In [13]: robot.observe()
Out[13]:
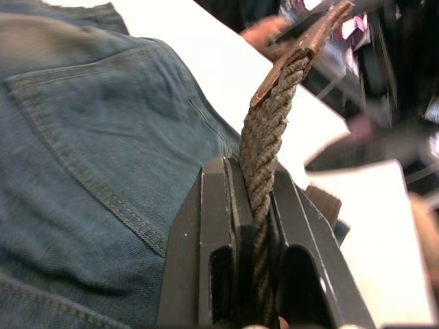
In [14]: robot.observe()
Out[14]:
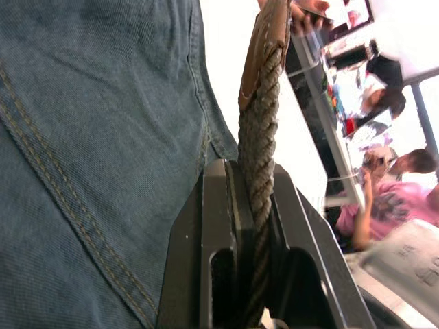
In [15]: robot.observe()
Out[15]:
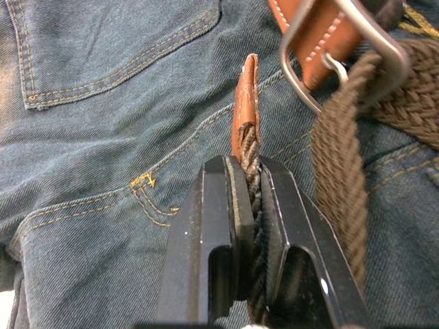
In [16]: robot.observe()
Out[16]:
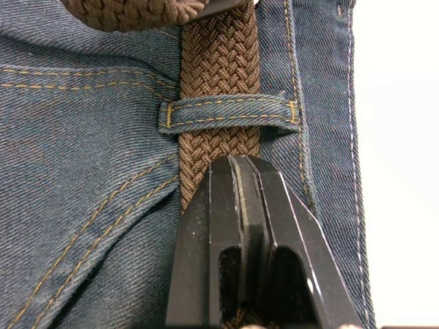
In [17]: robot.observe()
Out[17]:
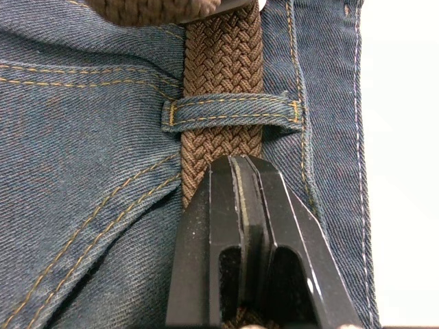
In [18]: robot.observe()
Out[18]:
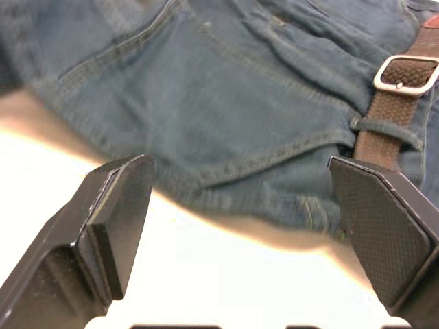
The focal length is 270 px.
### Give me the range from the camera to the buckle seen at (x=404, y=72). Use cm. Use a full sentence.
From the lens, the buckle seen at (x=404, y=72) is about 21.4 centimetres away.

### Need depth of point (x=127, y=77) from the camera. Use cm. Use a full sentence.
The range from the camera to point (x=127, y=77) is 21.0 centimetres.

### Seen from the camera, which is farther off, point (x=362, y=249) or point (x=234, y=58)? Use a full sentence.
Depth comparison of point (x=362, y=249) and point (x=234, y=58): the farther is point (x=234, y=58).

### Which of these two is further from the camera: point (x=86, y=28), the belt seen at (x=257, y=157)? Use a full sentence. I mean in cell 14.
When point (x=86, y=28) and the belt seen at (x=257, y=157) are compared by camera distance, the farther is point (x=86, y=28).

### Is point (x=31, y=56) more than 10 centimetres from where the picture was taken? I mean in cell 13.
yes

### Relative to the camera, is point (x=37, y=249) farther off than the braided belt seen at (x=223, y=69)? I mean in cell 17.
no

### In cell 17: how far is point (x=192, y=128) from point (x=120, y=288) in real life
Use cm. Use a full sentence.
Measured point to point, point (x=120, y=288) and point (x=192, y=128) are 5.4 centimetres apart.

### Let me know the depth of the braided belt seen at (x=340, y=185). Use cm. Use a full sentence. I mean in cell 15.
Looking through the camera, the braided belt seen at (x=340, y=185) is about 7.3 centimetres away.

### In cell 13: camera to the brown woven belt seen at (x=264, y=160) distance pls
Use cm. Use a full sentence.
The depth of the brown woven belt seen at (x=264, y=160) is 6.5 centimetres.

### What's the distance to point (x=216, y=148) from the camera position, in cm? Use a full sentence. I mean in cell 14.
Measured from the camera, point (x=216, y=148) is 24.6 centimetres away.

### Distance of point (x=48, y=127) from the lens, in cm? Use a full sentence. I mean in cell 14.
Measured from the camera, point (x=48, y=127) is 12.7 centimetres away.

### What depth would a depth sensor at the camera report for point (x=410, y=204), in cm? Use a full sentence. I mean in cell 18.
The camera sees point (x=410, y=204) at a depth of 6.3 centimetres.

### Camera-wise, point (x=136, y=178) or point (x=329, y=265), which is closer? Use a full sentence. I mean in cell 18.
Comparing how far point (x=136, y=178) and point (x=329, y=265) are from the camera, the nearer is point (x=136, y=178).

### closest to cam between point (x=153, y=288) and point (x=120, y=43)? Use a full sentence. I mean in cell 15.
For point (x=153, y=288) versus point (x=120, y=43), closer to the camera is point (x=153, y=288).

